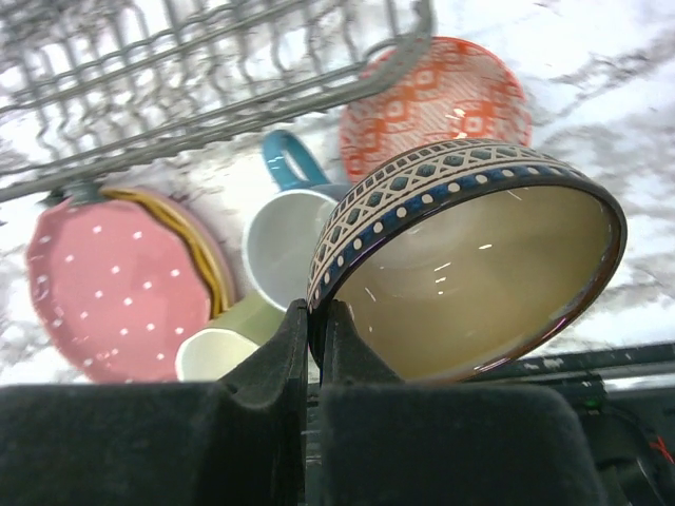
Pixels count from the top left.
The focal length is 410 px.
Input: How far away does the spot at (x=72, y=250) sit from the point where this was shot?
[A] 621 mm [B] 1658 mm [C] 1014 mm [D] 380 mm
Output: D
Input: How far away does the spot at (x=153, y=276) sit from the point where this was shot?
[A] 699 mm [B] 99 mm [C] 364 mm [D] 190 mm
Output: C
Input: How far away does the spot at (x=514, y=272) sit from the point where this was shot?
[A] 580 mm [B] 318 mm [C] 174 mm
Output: C
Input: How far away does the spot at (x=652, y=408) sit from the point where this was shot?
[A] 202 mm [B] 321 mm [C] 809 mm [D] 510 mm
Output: B
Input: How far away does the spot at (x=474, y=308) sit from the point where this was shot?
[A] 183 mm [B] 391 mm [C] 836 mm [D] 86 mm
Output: A
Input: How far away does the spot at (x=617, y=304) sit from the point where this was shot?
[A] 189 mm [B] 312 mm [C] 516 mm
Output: B
